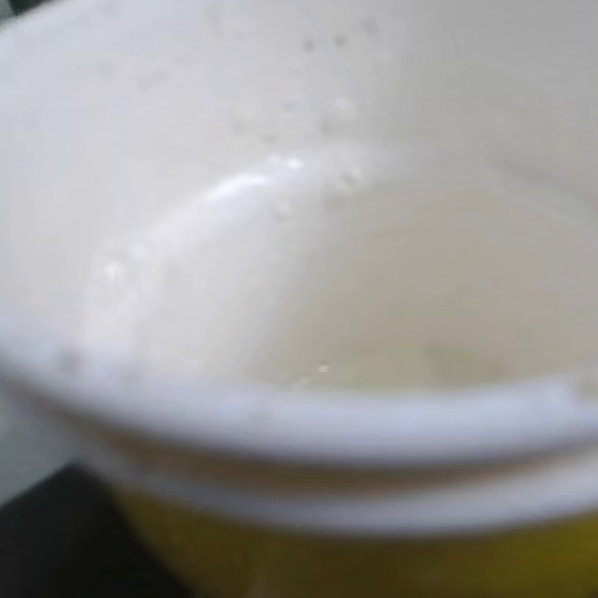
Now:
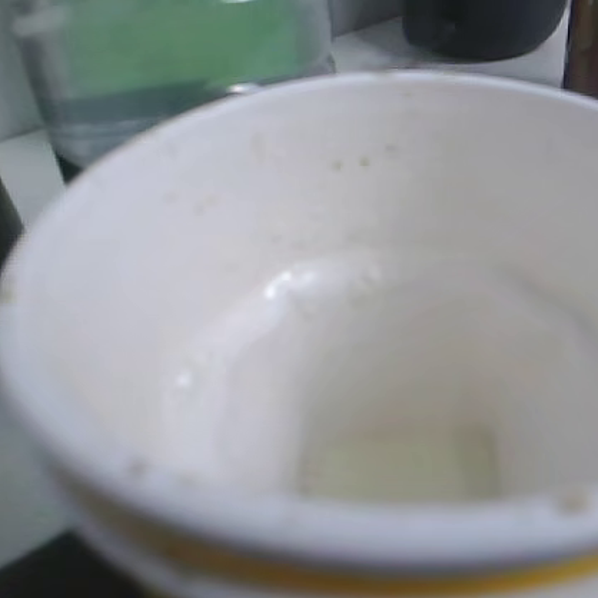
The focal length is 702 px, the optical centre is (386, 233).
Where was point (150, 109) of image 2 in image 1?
out of view
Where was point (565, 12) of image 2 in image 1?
out of view
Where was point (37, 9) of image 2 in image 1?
out of view
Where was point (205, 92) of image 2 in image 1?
out of view
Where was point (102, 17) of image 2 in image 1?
out of view
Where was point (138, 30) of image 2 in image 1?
out of view
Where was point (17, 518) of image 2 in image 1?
out of view
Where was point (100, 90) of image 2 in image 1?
out of view
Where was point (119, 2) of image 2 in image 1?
out of view
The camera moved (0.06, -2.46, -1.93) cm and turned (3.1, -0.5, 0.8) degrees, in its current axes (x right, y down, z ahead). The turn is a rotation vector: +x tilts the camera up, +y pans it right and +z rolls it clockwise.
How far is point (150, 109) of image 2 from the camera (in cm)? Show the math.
Match in image 1: out of view, so can't triangulate
Depth by eye ≈ 12.3 cm
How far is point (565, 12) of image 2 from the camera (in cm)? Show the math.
Match in image 1: out of view, so can't triangulate
Depth by eye ≈ 39.0 cm
